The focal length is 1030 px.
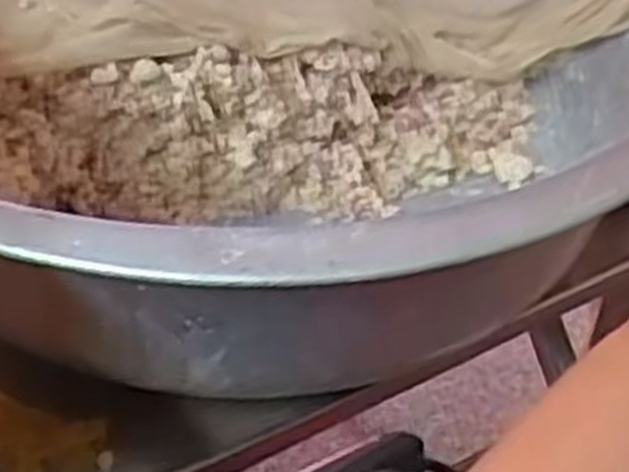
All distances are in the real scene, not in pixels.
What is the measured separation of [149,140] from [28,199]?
0.097 meters

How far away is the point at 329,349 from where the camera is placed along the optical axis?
0.580m

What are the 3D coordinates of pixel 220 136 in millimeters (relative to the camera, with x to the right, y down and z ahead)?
(-70, -74, 763)

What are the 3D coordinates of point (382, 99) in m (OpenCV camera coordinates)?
(0.056, -0.112, 0.848)

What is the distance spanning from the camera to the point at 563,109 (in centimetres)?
85.7

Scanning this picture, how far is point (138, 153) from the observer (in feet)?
2.414

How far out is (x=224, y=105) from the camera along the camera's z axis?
0.747 m

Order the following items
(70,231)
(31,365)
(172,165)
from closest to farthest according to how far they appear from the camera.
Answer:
(70,231) → (31,365) → (172,165)

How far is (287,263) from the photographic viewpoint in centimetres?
46.4

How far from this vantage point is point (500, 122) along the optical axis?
0.880 metres

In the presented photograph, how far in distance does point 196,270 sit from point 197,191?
1.038 feet

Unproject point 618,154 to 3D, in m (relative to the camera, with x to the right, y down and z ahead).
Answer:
(0.160, -0.043, 0.542)

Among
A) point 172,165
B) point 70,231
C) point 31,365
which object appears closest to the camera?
point 70,231

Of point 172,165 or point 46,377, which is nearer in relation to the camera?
point 46,377

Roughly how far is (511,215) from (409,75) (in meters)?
0.366

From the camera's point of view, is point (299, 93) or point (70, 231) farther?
point (299, 93)

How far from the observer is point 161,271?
1.516 ft

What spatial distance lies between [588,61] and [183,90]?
326mm

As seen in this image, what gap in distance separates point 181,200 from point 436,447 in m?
0.734

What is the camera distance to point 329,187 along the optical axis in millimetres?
802

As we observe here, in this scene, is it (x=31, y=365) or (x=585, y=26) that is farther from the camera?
(x=585, y=26)

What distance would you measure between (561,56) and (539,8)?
4.4 cm

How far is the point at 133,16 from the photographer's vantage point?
70.4 cm
